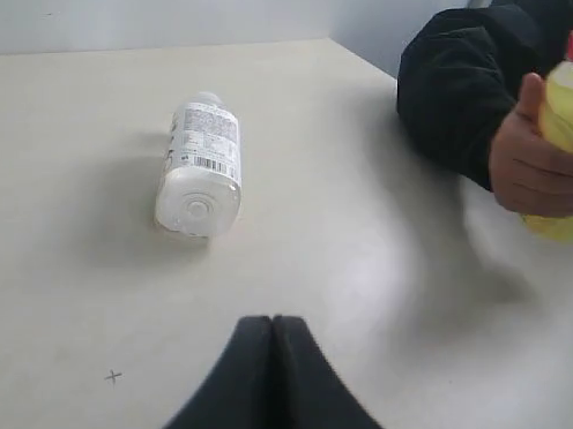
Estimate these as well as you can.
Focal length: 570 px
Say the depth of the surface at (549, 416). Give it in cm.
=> 43.3 cm.
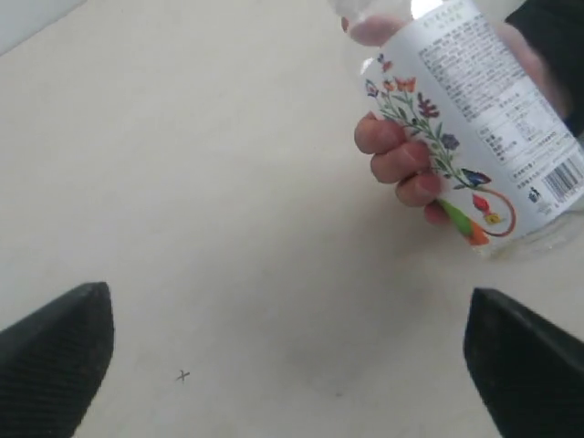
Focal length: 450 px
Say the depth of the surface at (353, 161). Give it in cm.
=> 36.1 cm.
